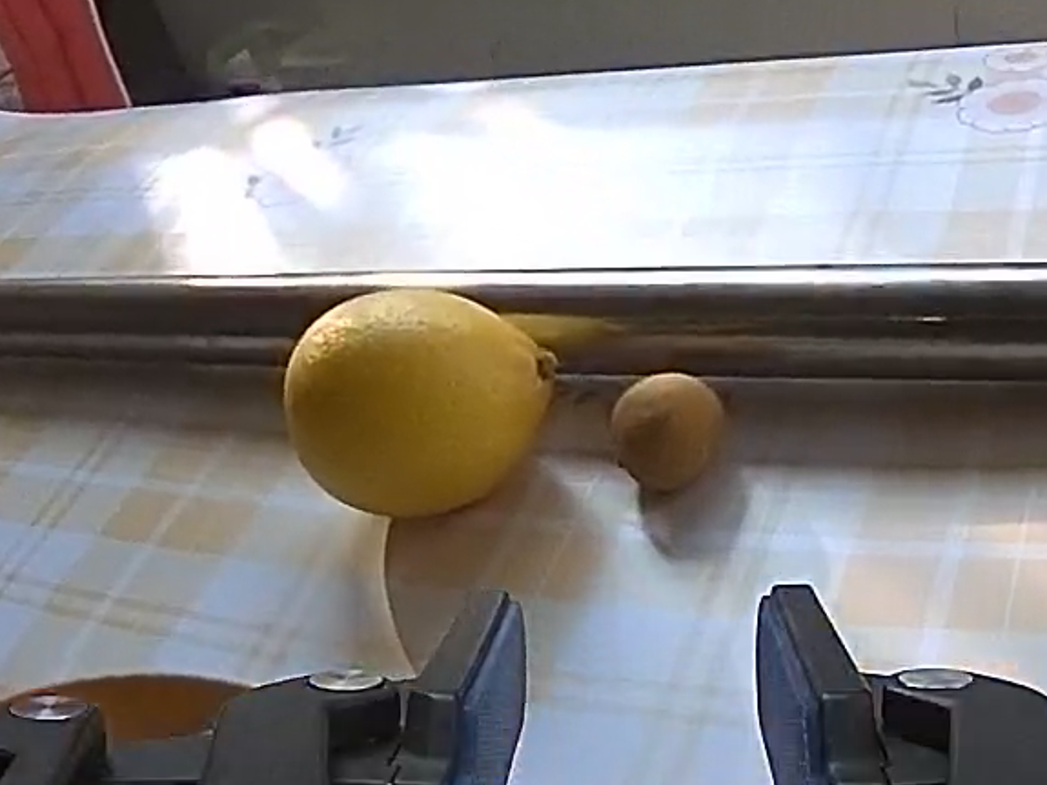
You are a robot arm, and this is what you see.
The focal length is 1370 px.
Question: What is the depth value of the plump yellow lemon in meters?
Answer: approximately 0.307 metres

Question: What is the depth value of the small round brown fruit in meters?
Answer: approximately 0.312 metres

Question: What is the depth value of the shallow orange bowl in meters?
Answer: approximately 0.269 metres

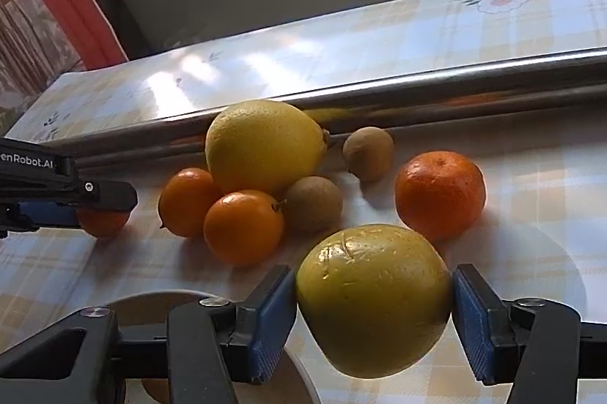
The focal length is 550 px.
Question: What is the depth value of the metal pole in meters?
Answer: approximately 0.264 metres

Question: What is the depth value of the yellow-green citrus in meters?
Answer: approximately 0.122 metres

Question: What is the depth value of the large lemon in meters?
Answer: approximately 0.267 metres

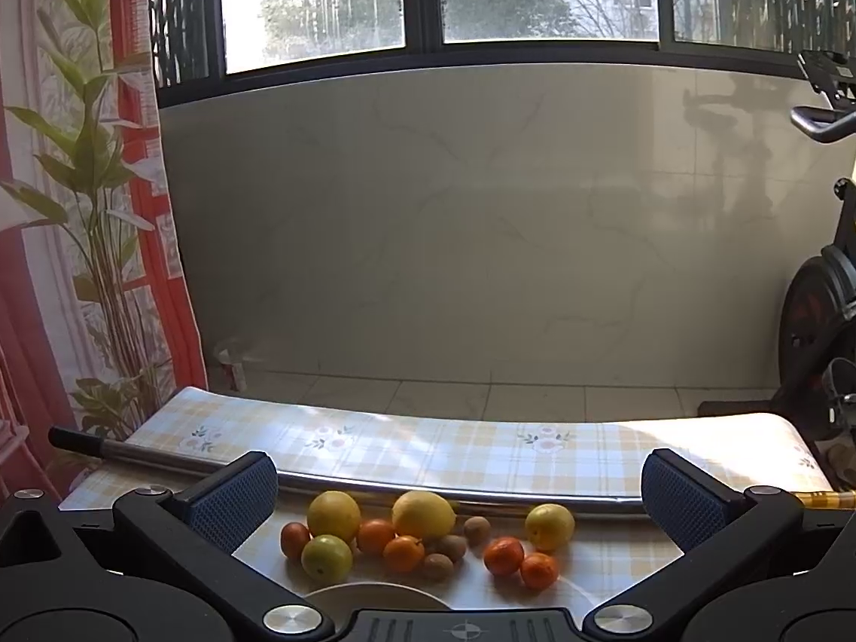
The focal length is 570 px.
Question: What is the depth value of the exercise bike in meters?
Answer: approximately 1.115 metres

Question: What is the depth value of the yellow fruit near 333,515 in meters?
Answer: approximately 0.520 metres

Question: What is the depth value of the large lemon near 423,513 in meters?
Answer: approximately 0.520 metres

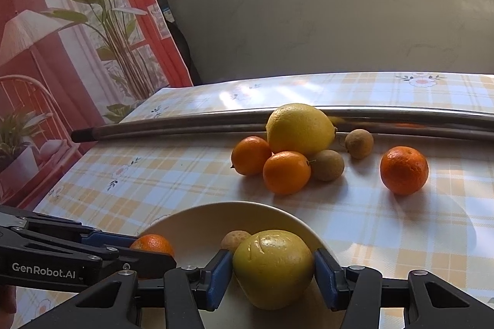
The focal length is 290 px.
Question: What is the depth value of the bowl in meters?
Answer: approximately 0.193 metres

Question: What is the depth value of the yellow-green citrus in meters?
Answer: approximately 0.122 metres

